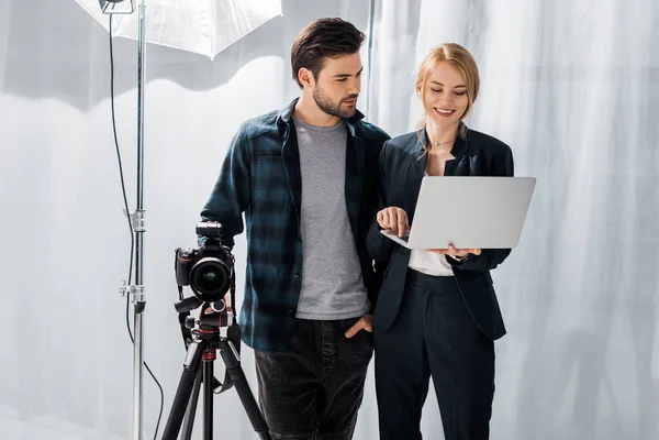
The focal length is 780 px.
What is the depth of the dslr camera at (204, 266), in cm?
157.2
